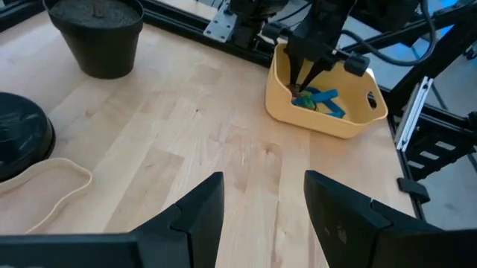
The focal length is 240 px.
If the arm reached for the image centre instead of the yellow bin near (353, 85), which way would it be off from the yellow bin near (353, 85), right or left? left
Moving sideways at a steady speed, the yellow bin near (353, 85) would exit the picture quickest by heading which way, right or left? right
